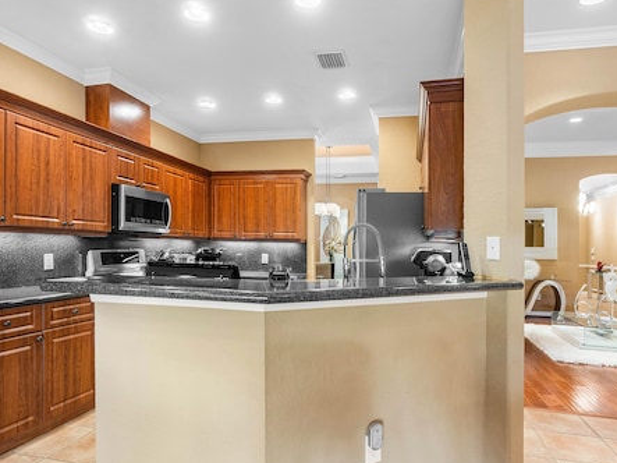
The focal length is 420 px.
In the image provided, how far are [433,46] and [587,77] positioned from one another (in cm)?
114

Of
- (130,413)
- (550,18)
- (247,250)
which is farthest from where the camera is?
(247,250)

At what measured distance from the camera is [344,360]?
66.0 inches

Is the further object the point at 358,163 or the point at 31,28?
the point at 358,163

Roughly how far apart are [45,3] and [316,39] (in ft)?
6.23

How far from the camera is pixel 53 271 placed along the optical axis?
3.67 metres

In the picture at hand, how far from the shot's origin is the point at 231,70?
4026 millimetres

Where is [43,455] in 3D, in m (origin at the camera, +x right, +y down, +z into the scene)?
(-1.64, 1.39, 2.56)

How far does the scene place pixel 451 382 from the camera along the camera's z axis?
6.53ft

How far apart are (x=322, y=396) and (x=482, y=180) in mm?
1404

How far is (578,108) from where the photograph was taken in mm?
3088

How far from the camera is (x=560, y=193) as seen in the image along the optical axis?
24.8ft

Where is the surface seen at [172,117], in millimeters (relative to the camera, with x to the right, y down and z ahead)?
(-1725, -1421, 5447)

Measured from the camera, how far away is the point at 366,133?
241 inches

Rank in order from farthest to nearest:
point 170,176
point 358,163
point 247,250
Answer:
1. point 358,163
2. point 247,250
3. point 170,176

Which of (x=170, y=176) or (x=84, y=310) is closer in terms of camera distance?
(x=84, y=310)

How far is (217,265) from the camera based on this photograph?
10.5 ft

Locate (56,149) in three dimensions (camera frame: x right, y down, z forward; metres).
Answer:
(-1.95, -0.62, 3.33)

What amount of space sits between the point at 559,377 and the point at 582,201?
24.3ft

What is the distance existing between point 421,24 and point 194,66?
2.02 meters

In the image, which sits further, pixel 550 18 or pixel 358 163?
pixel 358 163

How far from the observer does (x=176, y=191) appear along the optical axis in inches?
200

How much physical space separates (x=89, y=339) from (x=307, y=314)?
93.7 inches
